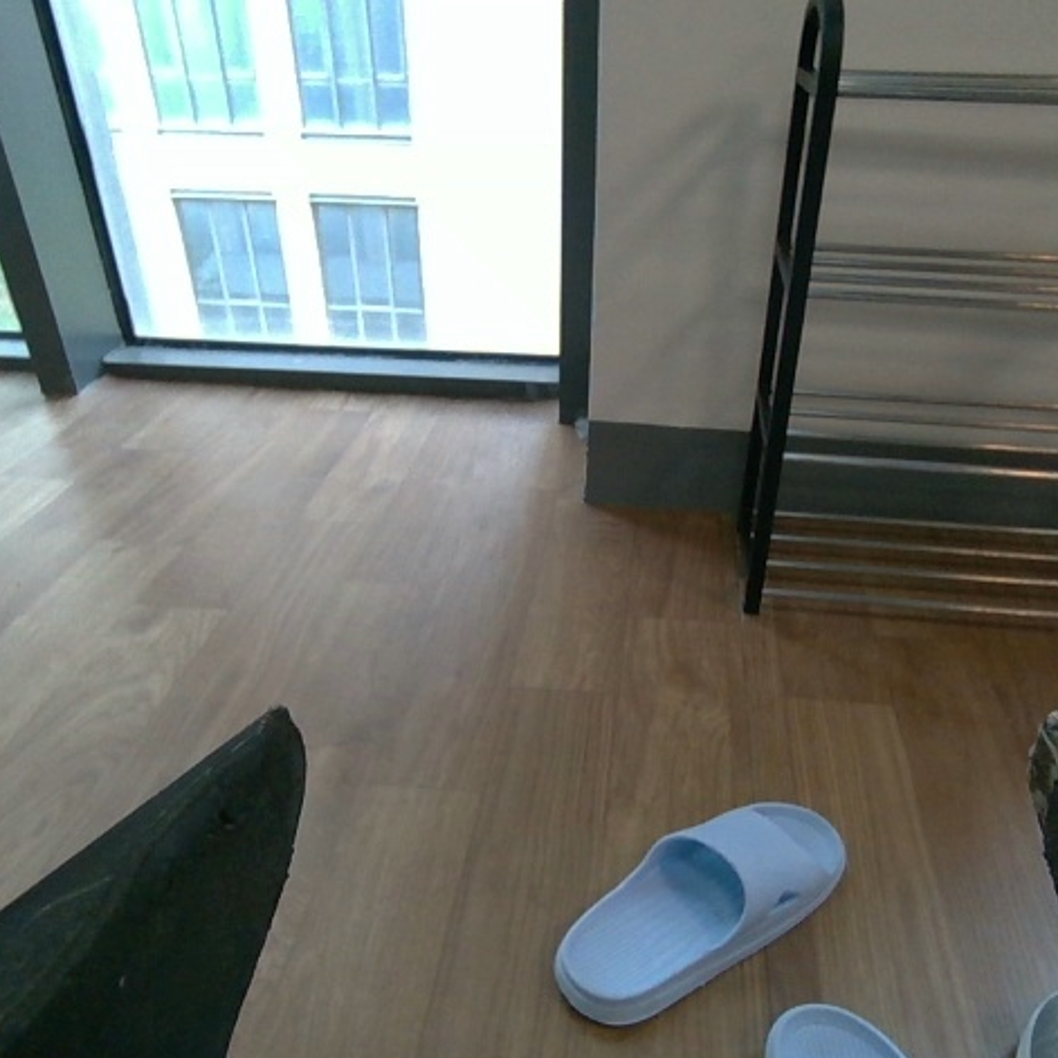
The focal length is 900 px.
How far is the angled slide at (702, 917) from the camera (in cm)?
61.5
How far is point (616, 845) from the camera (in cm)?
71.7
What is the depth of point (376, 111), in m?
1.431
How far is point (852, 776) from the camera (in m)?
0.779
